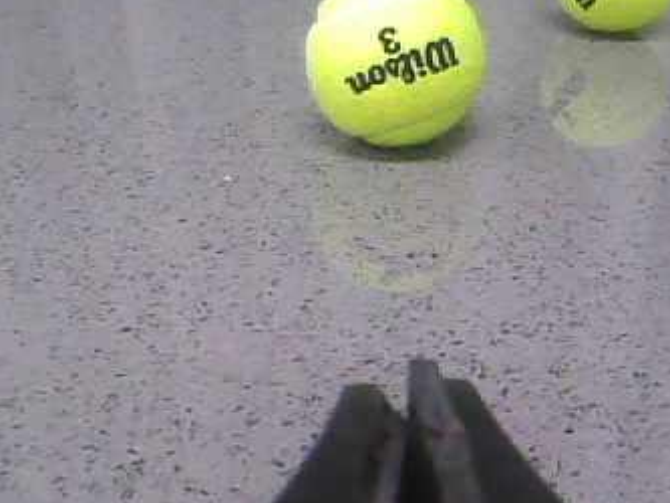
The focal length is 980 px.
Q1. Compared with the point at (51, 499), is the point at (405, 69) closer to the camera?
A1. No.

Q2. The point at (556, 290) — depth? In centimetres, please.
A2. 28.7 centimetres.

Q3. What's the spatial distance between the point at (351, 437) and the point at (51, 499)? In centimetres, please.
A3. 13.3 centimetres.

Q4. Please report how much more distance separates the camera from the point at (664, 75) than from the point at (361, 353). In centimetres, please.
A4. 19.6 centimetres.

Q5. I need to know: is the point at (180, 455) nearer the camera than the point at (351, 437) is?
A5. No.

